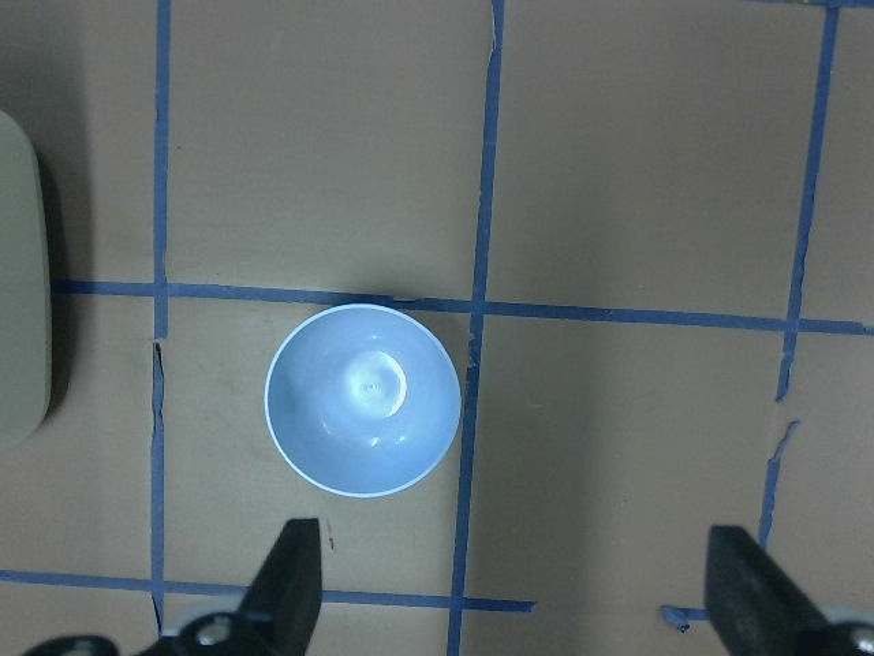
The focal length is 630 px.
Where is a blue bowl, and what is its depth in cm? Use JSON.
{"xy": [362, 395], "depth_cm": 48.8}
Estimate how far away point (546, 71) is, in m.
0.46
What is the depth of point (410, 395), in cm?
48.3
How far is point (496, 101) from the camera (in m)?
0.46
